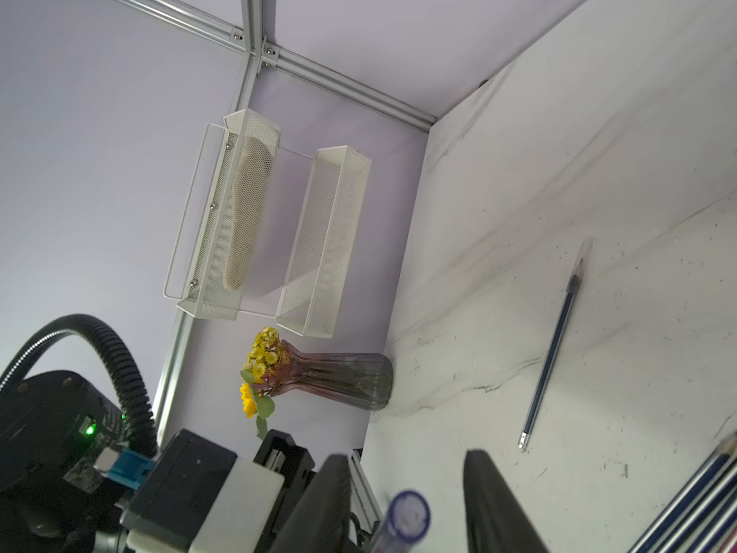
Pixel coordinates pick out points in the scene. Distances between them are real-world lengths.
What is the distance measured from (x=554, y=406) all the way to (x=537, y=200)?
0.215 m

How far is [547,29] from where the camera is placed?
1.516 ft

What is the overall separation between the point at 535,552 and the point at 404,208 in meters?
0.797

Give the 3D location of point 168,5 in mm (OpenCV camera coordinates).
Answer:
(-361, -463, 683)

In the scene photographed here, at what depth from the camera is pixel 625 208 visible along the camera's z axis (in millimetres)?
291

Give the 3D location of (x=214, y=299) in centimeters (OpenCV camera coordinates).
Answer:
(-24.8, 3.3, 61.8)

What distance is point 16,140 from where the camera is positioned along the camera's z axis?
2.152ft

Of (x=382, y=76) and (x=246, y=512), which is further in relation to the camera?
(x=382, y=76)

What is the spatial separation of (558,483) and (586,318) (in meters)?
0.136

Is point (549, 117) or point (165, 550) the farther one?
point (549, 117)

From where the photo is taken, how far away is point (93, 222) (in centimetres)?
68.5

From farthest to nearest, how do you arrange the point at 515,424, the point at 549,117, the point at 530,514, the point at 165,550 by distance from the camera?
1. the point at 549,117
2. the point at 515,424
3. the point at 530,514
4. the point at 165,550

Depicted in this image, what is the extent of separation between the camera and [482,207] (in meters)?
0.523

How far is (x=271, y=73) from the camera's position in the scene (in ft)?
2.476

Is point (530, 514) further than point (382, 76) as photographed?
No

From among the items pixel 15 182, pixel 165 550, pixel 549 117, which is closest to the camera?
pixel 165 550

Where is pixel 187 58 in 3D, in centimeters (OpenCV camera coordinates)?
(-34.0, -38.6, 71.0)

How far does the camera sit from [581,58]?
37.9 centimetres

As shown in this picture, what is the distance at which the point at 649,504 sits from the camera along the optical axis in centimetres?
23.2

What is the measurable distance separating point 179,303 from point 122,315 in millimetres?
132

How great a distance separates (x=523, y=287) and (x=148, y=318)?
0.660m

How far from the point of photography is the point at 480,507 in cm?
7.5

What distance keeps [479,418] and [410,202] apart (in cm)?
51.9
